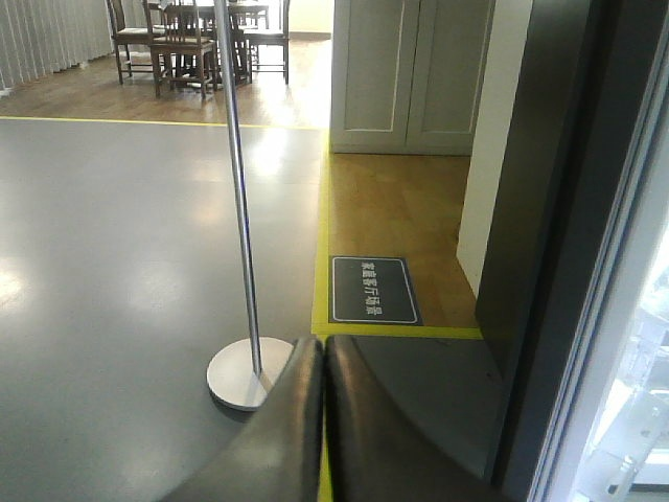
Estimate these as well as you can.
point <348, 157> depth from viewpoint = 3279 millimetres
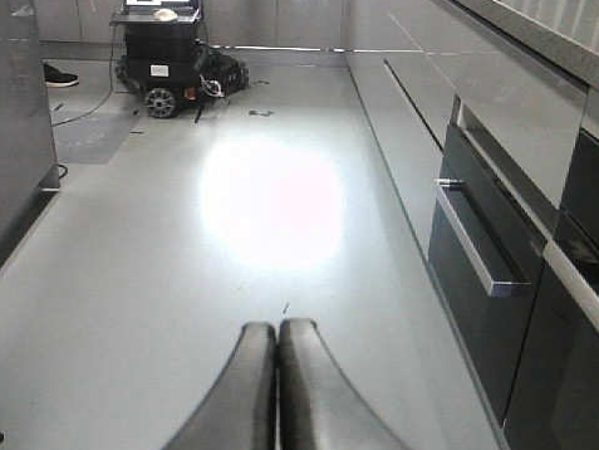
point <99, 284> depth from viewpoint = 1719 millimetres
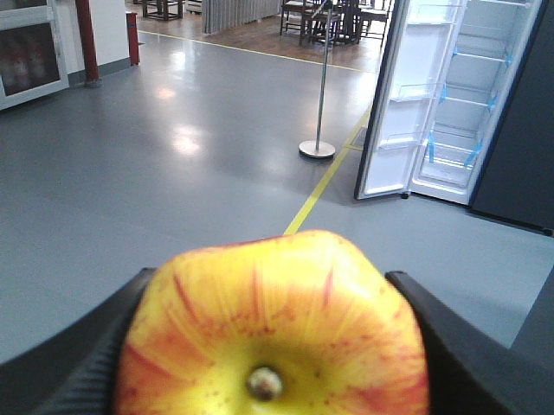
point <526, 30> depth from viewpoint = 2108 millimetres
